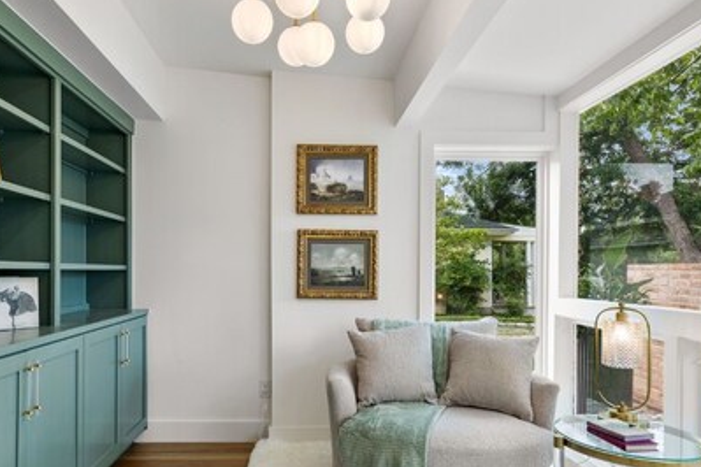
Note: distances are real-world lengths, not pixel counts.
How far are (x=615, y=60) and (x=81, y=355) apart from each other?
128 inches

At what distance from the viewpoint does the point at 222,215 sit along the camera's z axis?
3.39 metres

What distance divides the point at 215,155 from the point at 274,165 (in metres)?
0.46

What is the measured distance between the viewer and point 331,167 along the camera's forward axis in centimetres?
337

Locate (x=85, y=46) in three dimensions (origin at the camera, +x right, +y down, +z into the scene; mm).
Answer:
(-1250, -865, 2281)

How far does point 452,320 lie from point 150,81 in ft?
8.41

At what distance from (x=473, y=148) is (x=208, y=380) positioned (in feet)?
8.20

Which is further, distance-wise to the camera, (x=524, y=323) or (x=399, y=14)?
(x=524, y=323)

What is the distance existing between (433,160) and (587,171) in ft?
3.30

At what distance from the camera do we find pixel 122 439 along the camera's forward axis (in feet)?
8.73

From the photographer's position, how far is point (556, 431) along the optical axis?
6.75 ft

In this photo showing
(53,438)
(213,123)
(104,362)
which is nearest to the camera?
(53,438)

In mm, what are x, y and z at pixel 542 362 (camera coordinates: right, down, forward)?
(1343, 926, 3359)

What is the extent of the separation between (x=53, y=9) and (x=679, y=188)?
2991mm

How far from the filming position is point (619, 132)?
10.1 feet

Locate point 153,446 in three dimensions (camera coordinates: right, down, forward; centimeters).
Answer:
(-137, 149, 311)

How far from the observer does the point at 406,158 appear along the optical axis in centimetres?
342

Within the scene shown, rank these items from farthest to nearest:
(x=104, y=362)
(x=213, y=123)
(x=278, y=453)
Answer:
(x=213, y=123) → (x=278, y=453) → (x=104, y=362)

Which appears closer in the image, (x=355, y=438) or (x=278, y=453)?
(x=355, y=438)

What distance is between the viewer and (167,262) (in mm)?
3334

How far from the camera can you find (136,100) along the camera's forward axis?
3002 mm

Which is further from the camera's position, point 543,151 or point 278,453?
point 543,151

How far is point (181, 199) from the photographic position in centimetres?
337
